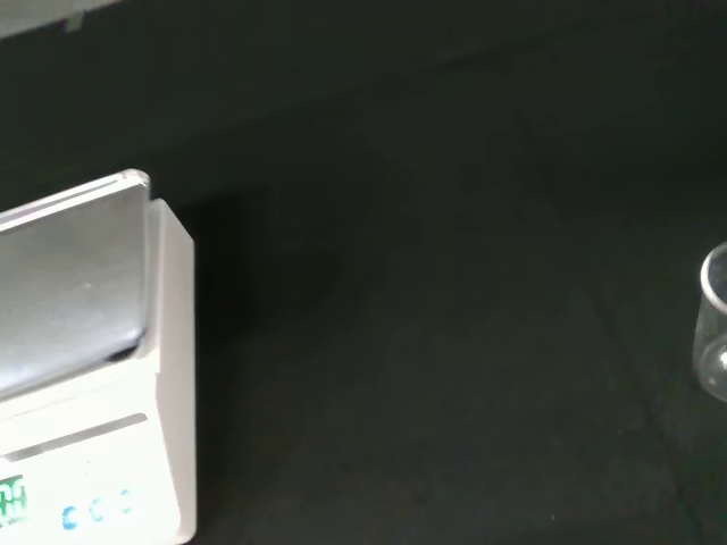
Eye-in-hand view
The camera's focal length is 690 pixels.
- i need the depth for the scale at (x=92, y=376)
Tell me briefly.
- Close to 39.3cm.
- Please determine whether the surface at (x=322, y=80) is closer to the camera than the surface at (x=99, y=18).
- Yes
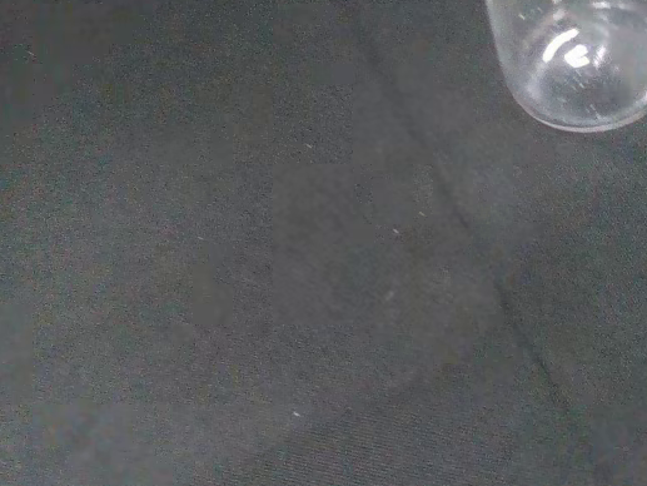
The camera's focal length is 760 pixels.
- i need the depth for the surface at (x=239, y=412)
Tell me briefly.
- Close to 21.5cm.
- Please determine whether the surface at (x=366, y=441) is closer to the camera than the surface at (x=24, y=416).
- Yes
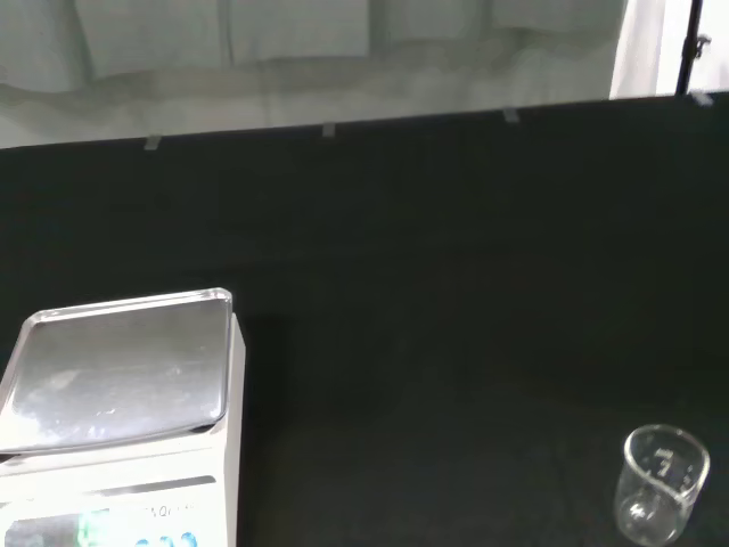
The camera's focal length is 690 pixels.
- i need the depth for the surface at (x=379, y=214)
Tell me briefly.
- Close to 84.5cm.
- Please determine whether the surface at (x=351, y=405) is closer to the camera than the surface at (x=186, y=176).
- Yes
